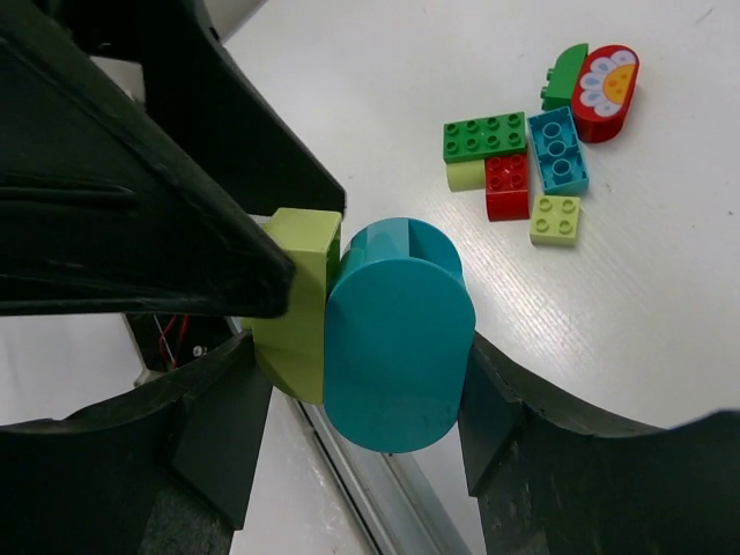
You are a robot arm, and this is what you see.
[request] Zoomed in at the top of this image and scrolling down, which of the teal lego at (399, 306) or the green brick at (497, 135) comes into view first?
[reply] the green brick
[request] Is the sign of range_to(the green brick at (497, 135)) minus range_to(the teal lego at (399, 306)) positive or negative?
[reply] positive
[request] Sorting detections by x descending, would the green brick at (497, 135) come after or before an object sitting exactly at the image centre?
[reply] before
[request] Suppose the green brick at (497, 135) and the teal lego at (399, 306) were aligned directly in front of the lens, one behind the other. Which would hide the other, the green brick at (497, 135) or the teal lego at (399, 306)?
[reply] the teal lego
